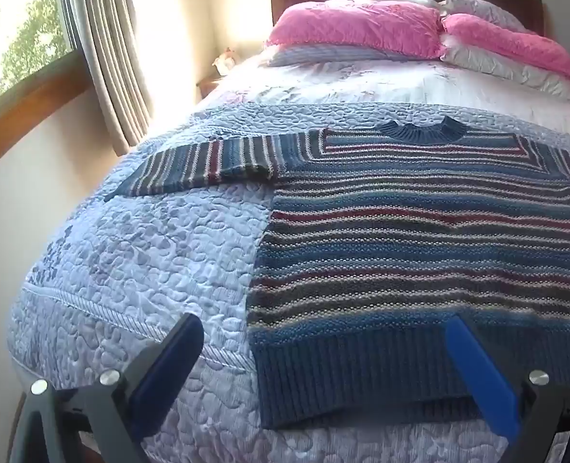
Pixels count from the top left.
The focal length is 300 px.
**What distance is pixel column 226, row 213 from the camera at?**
45.4 centimetres.

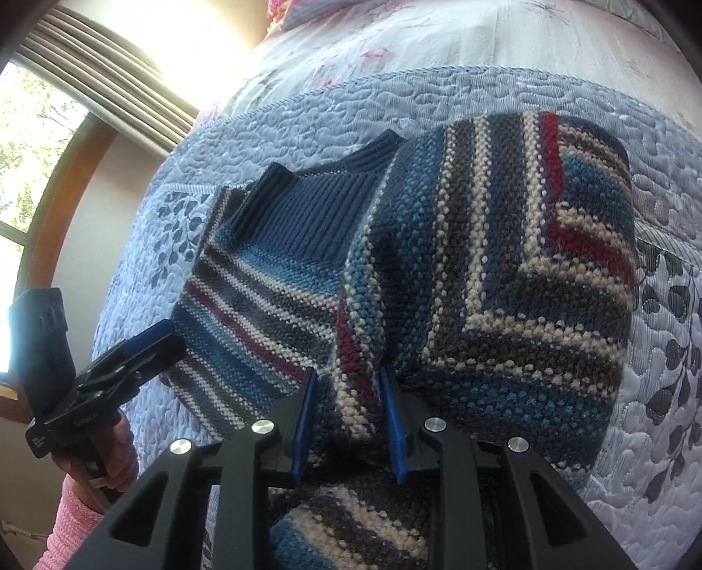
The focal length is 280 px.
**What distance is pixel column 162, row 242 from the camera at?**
36.3 centimetres.

